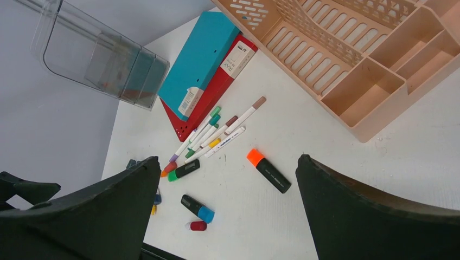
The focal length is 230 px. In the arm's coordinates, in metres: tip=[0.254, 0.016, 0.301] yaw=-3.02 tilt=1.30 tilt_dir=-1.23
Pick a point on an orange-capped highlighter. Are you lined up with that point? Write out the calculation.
Orange-capped highlighter: pixel (256, 157)
Going straight down, the gripper lands at: (344, 192)
Gap right in the image ~ -0.149 m
Gap up in the image ~ 0.076 m
Image right, in the arm's axes = (cos(yaw), sin(yaw)) = (cos(-3.02), sin(-3.02)) = (-0.993, -0.121)
Image up, in the arm's axes = (-sin(yaw), cos(yaw)) = (0.121, -0.993)
Move = gap right * image right + gap up * image up = -0.149 * (-0.993, -0.121) + 0.076 * (0.121, -0.993) = (0.157, -0.057) m
New position = tip + move = (0.254, 0.016) + (0.157, -0.057) = (0.411, -0.041) m
Distance to move = sqrt(0.157**2 + (-0.057)**2) = 0.167 m
Lined up (within 0.02 m)? 0.167 >= 0.02, so no
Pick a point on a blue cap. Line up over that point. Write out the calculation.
Blue cap: pixel (205, 212)
Going straight down, the gripper lands at: (344, 192)
Gap right in the image ~ -0.284 m
Gap up in the image ~ -0.028 m
Image right, in the arm's axes = (cos(yaw), sin(yaw)) = (cos(-3.02), sin(-3.02)) = (-0.993, -0.121)
Image up, in the arm's axes = (-sin(yaw), cos(yaw)) = (0.121, -0.993)
Move = gap right * image right + gap up * image up = -0.284 * (-0.993, -0.121) + (-0.028) * (0.121, -0.993) = (0.279, 0.062) m
New position = tip + move = (0.254, 0.016) + (0.279, 0.062) = (0.533, 0.078) m
Distance to move = sqrt(0.279**2 + 0.062**2) = 0.286 m
Lined up before moving (within 0.02 m)? 0.286 >= 0.02, so no
